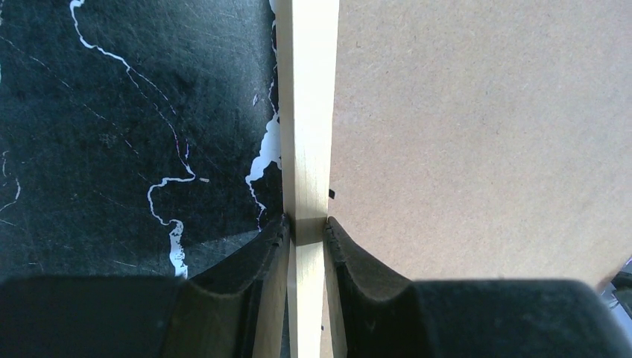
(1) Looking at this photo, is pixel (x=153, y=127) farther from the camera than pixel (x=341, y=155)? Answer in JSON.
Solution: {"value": false}
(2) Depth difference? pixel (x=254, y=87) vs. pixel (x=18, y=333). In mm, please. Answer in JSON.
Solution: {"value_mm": 83}
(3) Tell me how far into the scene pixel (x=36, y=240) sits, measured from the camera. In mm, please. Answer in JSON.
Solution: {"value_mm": 110}
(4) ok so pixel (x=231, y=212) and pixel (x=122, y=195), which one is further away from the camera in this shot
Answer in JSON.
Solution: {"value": "pixel (x=231, y=212)"}
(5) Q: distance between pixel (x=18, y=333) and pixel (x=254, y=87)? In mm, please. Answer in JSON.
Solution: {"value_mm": 96}
